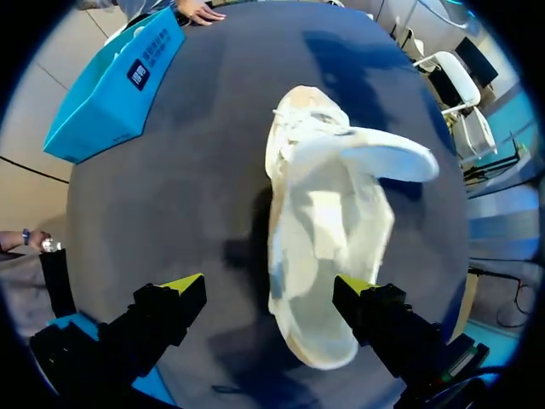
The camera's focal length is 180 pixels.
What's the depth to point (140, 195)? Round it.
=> 23 centimeters
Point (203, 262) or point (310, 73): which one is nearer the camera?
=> point (203, 262)
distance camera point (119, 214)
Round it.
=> 23 centimeters
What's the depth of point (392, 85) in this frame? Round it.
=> 24 centimeters
